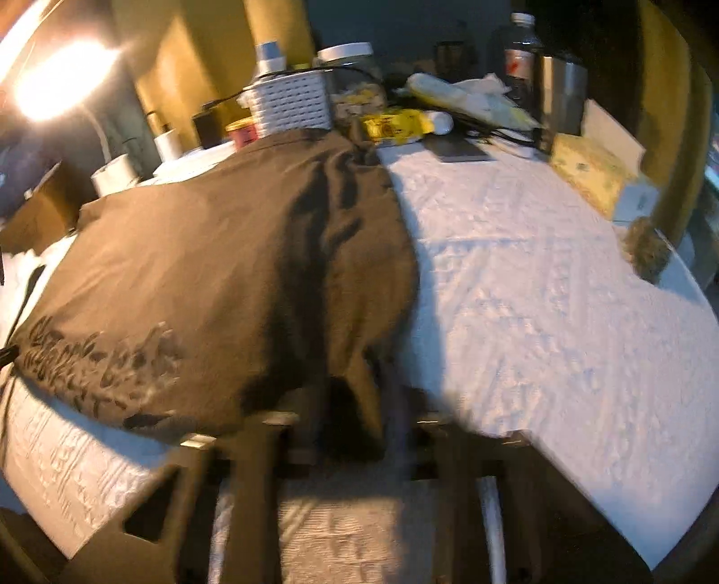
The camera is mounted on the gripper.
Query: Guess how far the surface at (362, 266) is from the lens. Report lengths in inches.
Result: 6.4
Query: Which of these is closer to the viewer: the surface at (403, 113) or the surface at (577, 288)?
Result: surface at (577, 288)
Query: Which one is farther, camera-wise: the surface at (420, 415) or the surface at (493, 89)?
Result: surface at (493, 89)
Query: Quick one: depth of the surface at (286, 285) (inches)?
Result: 5.8
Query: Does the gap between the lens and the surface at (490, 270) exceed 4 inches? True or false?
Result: true
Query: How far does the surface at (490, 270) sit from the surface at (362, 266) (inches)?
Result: 3.2
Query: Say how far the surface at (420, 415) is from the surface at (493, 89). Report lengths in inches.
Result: 14.8
